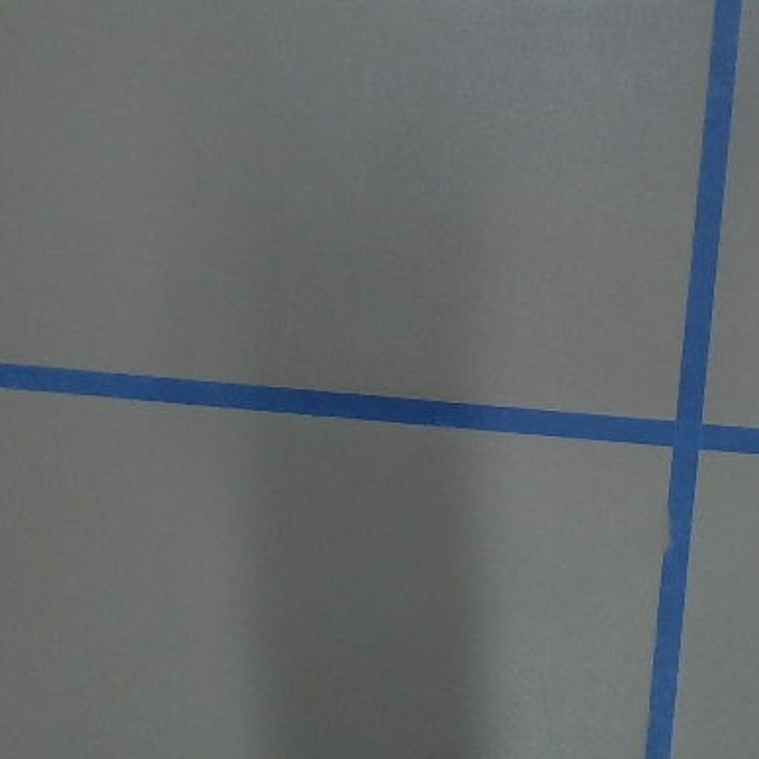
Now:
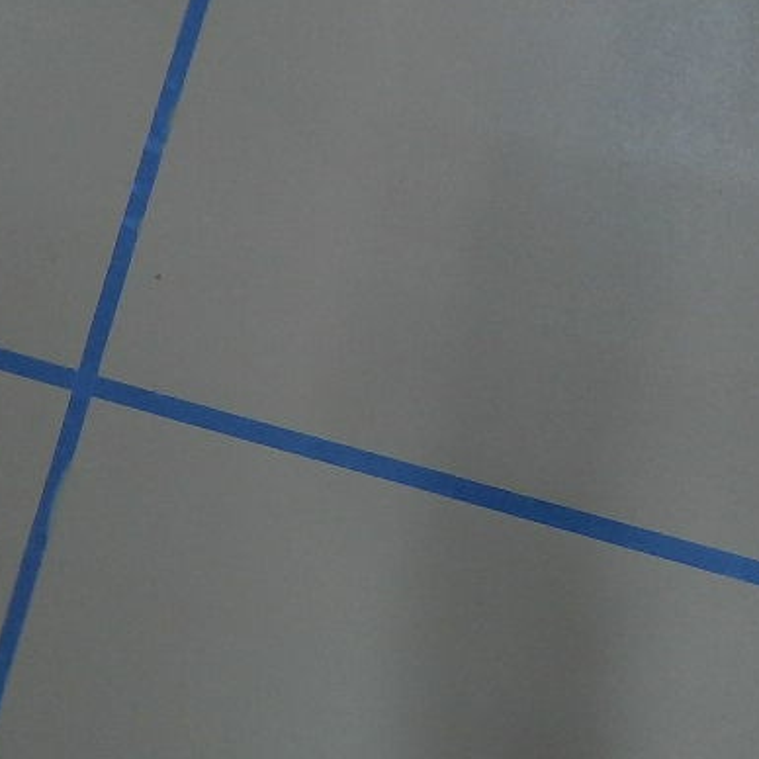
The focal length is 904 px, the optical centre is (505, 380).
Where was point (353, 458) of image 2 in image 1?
[22, 377]
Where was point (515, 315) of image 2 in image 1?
[166, 188]
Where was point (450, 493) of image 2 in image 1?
[135, 394]
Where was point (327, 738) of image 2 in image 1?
[57, 676]
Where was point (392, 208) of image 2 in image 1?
[9, 91]
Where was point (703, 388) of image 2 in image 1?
[380, 230]
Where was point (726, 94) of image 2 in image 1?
out of view
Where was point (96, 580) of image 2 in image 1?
out of view
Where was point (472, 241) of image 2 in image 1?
[104, 113]
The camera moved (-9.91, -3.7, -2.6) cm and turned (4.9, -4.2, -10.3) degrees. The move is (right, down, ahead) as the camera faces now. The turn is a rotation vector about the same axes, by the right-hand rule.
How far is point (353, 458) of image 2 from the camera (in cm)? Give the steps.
In image 1: (22, 377)
Lens distortion: small
Without the rotation = (22, 377) rotated by (-4.9, 4.2, 10.3) degrees = (105, 375)
Disparity in x = 105 - 353 = -248 px
Pixels from centre = 105 - 505 = -400 px
Depth = (focal length * move right - pixels from centre * move ahead) / disparity = (904 * (-9.91) - (-400) * (-2.6)) / (-248) = (-8958.64 - 1040) / (-248) = -9998.64 / (-248) = 40.3 cm
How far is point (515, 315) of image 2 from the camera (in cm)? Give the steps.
In image 1: (166, 188)
Lens distortion: small
Without the rotation = (166, 188) rotated by (-4.9, 4.2, 10.3) degrees = (275, 221)
Disparity in x = 275 - 515 = -240 px
Pixels from centre = 275 - 505 = -230 px
Depth = (focal length * move right - pixels from centre * move ahead) / disparity = (904 * (-9.91) - (-230) * (-2.6)) / (-240) = (-8958.64 - 598) / (-240) = -9556.64 / (-240) = 39.8 cm
